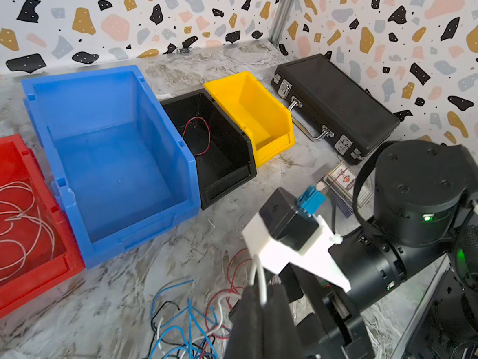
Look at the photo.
- What's your best estimate of how long the blue bin at (120, 156) is?
- 0.246 m
- If you measured from the camera, would the yellow bin at (250, 105) or the blue bin at (120, 156) be closer?
- the blue bin
- How far is the black bin at (236, 171) away from the yellow bin at (250, 105)?
- 0.193 m
